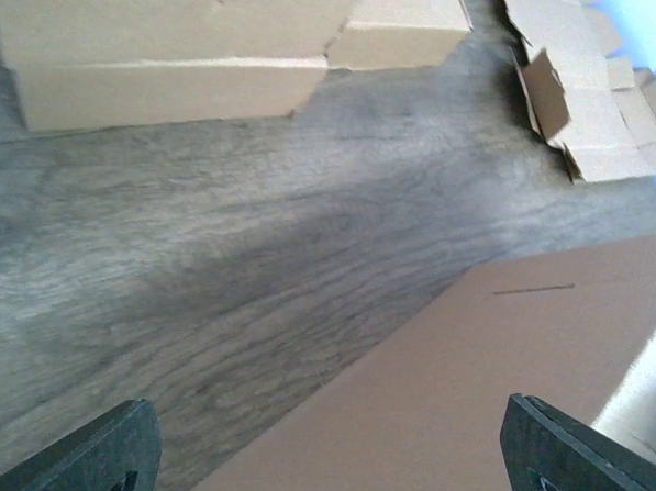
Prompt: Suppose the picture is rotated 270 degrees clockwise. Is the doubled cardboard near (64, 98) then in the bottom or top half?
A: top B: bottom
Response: B: bottom

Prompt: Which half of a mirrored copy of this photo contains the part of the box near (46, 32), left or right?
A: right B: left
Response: A: right

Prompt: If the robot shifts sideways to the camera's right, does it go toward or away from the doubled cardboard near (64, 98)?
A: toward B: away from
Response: B: away from

